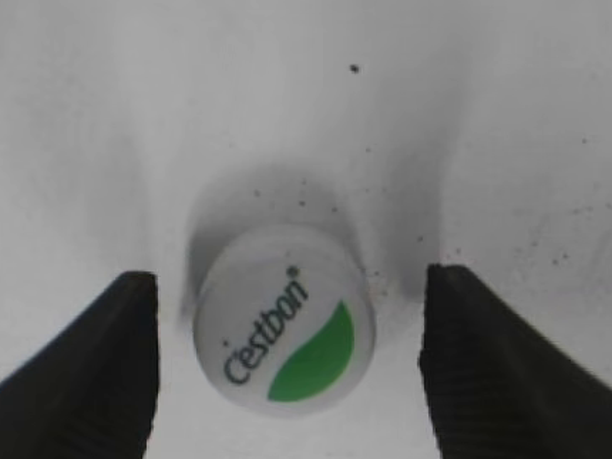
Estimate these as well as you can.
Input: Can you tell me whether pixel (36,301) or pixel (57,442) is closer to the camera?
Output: Of the two, pixel (36,301) and pixel (57,442), the one nearest the camera is pixel (57,442).
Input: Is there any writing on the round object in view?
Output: Yes, there is a word printed across its top.
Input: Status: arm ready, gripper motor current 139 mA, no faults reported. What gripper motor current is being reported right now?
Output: 139 mA.
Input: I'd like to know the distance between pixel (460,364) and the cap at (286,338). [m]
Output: The real-world distance between pixel (460,364) and the cap at (286,338) is approximately 0.028 m.
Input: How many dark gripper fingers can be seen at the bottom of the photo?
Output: Two gripper fingers.
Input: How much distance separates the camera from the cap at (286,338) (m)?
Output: The camera is separated from the cap at (286,338) by 0.114 m.
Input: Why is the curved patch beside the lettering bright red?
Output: The curved patch beside the lettering is actually green, not red.
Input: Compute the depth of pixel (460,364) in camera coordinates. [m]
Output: The camera sees pixel (460,364) at a depth of 0.101 m.
